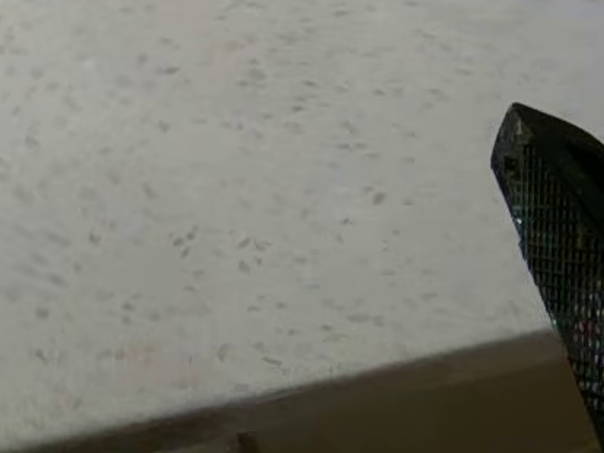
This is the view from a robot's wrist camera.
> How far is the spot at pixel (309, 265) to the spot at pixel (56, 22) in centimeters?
9.3 cm
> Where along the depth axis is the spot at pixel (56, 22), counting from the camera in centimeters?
24.6 cm
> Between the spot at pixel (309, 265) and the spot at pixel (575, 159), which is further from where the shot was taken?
the spot at pixel (309, 265)
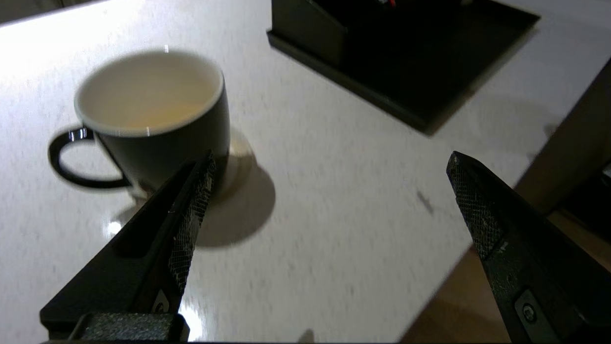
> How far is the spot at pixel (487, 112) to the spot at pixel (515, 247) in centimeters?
32.5 cm
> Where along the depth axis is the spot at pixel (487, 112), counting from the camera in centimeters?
35.8 cm
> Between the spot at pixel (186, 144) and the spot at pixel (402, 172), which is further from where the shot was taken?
the spot at pixel (402, 172)
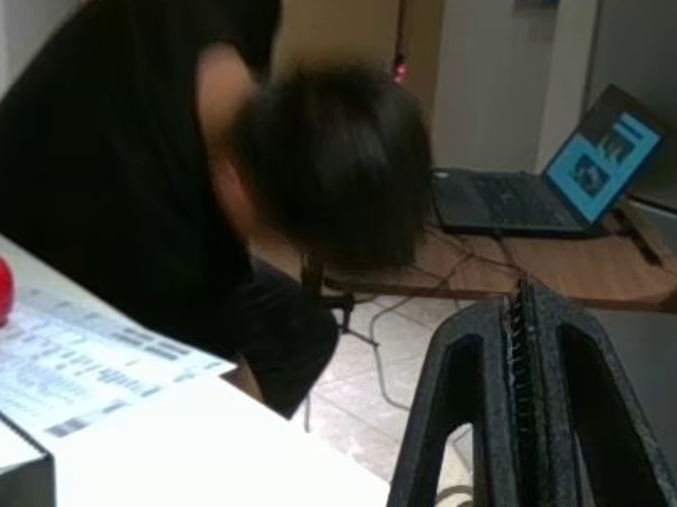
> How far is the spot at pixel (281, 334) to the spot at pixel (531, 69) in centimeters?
279.1 cm
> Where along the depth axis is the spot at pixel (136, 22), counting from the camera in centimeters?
131.6 cm
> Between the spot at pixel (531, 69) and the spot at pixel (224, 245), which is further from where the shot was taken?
the spot at pixel (531, 69)
